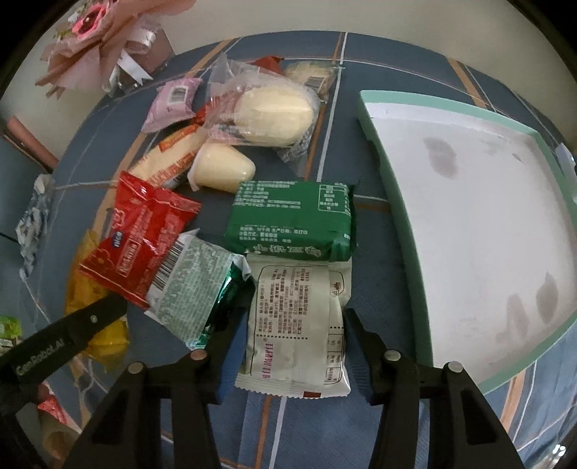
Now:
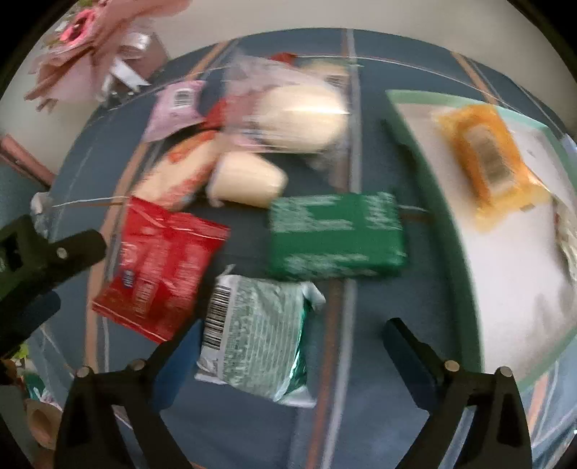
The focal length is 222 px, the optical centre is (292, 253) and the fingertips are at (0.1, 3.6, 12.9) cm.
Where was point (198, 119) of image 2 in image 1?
[190, 114]
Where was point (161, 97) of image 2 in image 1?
[160, 92]
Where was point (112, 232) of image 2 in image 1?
[108, 207]
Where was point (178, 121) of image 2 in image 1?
[173, 115]
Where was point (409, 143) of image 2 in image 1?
[373, 138]
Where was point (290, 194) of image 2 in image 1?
[255, 179]
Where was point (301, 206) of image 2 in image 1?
[260, 187]
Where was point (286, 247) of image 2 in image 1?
[241, 218]
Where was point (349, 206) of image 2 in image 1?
[303, 191]
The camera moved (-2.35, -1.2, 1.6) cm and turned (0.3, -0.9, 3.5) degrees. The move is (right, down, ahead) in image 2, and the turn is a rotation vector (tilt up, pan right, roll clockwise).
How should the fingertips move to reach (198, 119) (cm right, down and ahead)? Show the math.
In image 1: (190, 114)
Lens distortion: too large to triangulate
Depth ~ 15.6 cm
Right of the camera ~ -8.3 cm
Down from the camera ~ -11.9 cm
From the fingertips = (right, down, depth) - fingertips = (-8.3, -11.9, 15.6) - (0.1, 3.6, 12.9) = (-8.4, -15.5, 2.7) cm
Is that point where the fingertips would close? no
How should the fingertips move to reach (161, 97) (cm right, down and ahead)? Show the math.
In image 1: (160, 92)
Lens distortion: too large to triangulate
Depth ~ 16.4 cm
Right of the camera ~ -14.4 cm
Down from the camera ~ -17.1 cm
From the fingertips = (right, down, depth) - fingertips = (-14.4, -17.1, 16.4) - (0.1, 3.6, 12.9) = (-14.5, -20.7, 3.5) cm
Is that point where the fingertips would close? no
